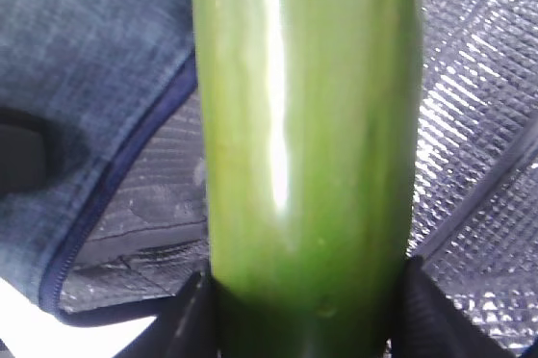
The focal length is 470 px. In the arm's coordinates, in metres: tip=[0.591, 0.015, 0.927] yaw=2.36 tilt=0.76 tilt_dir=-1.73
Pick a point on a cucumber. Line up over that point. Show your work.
Cucumber: pixel (299, 128)
Spot straight below the gripper: (305, 296)
Offset right in the picture ≈ 0.018 m
Offset up in the picture ≈ 0.032 m
Picture right, in the arm's axes = (cos(yaw), sin(yaw)) = (cos(2.36), sin(2.36)) = (-0.710, 0.704)
Picture up, in the arm's axes = (-sin(yaw), cos(yaw)) = (-0.704, -0.710)
Move = offset right · picture right + offset up · picture up = 0.018 · (-0.710, 0.704) + 0.032 · (-0.704, -0.710) = (-0.035, -0.010) m
Target = tip + move = (0.591, 0.015) + (-0.035, -0.010) = (0.556, 0.005) m
Distance to move = √((-0.035)² + (-0.010)²) = 0.036 m
Lined up before the move (within 0.02 m)? 0.036 ≥ 0.02, so no
